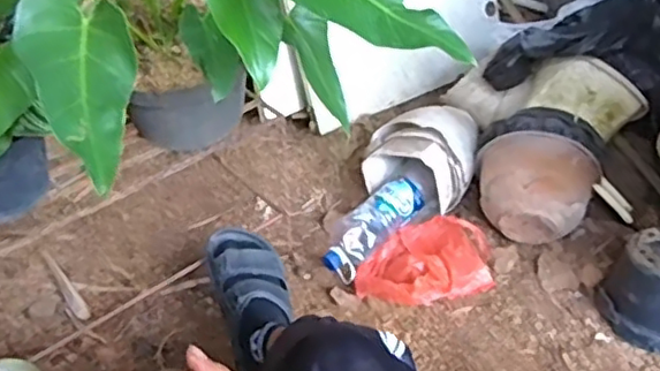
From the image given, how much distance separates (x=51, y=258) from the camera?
1316 mm

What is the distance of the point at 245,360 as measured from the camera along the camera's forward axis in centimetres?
103.2

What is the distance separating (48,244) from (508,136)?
2.874ft

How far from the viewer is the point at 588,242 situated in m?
1.287

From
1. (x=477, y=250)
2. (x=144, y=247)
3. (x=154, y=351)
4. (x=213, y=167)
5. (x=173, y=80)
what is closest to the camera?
(x=173, y=80)

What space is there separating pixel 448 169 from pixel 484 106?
0.967 ft

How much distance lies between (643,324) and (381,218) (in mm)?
464

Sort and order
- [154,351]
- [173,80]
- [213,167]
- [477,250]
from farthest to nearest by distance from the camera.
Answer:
[213,167], [477,250], [154,351], [173,80]

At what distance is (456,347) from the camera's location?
1096mm

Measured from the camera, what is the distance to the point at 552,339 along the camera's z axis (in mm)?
1082

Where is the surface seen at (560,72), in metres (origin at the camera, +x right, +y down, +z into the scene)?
(0.419, -0.206, 1.259)

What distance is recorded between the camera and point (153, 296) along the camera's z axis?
120.7 centimetres

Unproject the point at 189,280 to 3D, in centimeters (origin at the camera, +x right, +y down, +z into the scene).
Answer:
(-24.8, 16.8, 124.5)

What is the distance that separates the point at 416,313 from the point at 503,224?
23.8cm

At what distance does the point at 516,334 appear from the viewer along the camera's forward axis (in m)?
1.100

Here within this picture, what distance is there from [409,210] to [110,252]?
0.570 metres

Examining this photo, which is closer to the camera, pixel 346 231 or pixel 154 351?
pixel 154 351

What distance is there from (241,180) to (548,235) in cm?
61.3

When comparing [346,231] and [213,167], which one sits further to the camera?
[213,167]

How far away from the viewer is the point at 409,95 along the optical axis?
165.9 cm

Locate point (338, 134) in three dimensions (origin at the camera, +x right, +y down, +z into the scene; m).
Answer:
(0.018, -0.114, 1.553)

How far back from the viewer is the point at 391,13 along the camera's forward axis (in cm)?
65.9

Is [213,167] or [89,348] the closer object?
[89,348]
